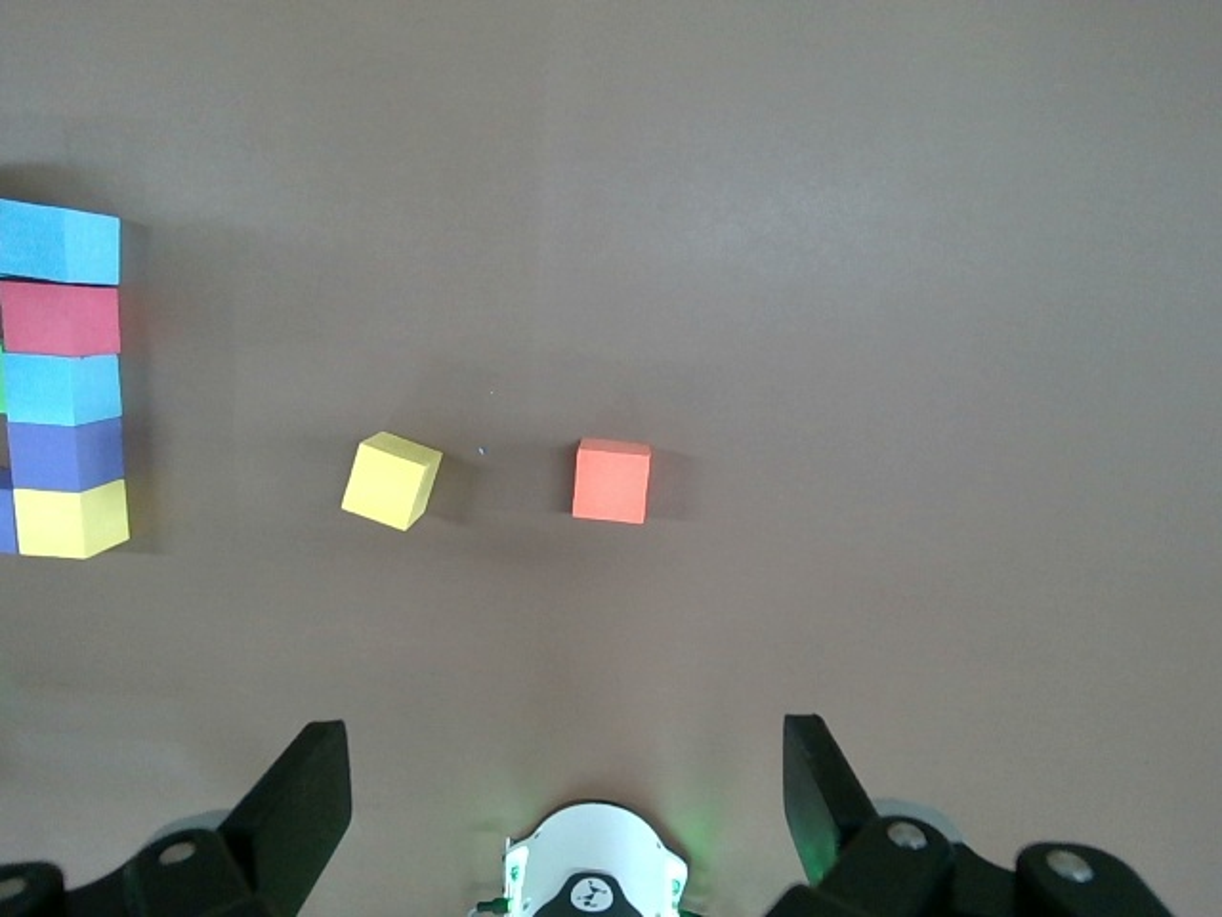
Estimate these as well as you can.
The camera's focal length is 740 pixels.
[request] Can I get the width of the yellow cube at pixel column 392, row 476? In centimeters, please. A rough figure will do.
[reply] I'd put it at 7 centimeters.
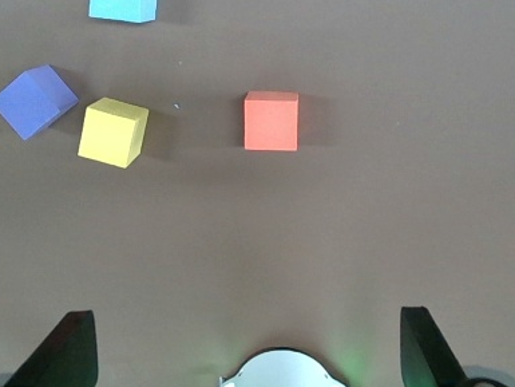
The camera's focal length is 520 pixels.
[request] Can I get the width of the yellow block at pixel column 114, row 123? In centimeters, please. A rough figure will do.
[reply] I'd put it at 7 centimeters.
